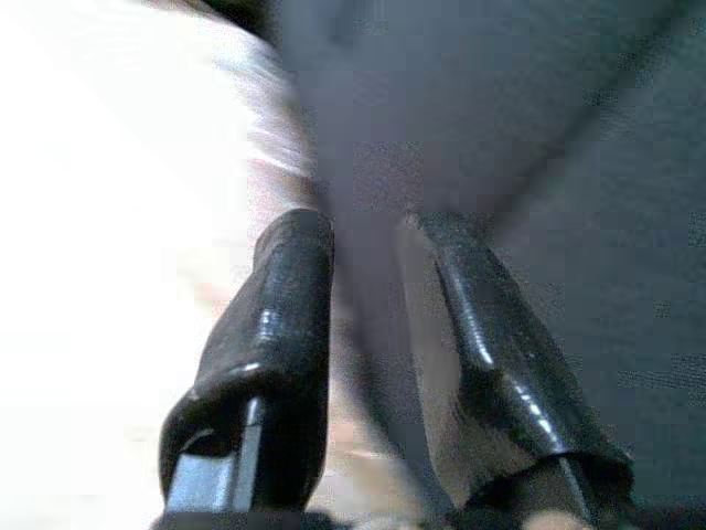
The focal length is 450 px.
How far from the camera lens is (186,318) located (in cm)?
20.4

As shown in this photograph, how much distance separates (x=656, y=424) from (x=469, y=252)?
0.123 m

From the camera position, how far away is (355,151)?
1.030ft

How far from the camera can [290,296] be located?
63 millimetres

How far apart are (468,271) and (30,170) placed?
0.237 metres

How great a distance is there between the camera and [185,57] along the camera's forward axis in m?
0.357

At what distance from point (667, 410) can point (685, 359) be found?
0.058ft

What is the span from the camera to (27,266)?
0.604ft

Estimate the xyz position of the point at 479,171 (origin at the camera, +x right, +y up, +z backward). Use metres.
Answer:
(0.061, 0.045, -0.220)

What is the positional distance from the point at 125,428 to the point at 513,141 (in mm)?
201

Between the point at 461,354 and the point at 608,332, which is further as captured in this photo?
the point at 608,332

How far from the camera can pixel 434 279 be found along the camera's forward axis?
7.2 cm

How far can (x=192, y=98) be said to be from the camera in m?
0.330

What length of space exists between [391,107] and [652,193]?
16.7cm

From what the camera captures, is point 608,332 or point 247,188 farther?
point 247,188

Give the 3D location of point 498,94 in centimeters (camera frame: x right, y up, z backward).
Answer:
(6.8, 8.1, -21.2)

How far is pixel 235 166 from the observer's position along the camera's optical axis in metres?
0.306

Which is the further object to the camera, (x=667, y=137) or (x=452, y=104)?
(x=452, y=104)

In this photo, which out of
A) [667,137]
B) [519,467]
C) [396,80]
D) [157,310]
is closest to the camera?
[519,467]

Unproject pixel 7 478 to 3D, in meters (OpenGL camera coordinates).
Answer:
(-0.109, -0.067, -0.138)

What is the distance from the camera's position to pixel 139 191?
0.245m

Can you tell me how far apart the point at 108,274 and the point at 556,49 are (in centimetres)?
22.1

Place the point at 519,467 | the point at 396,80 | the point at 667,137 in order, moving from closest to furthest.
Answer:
the point at 519,467 < the point at 667,137 < the point at 396,80
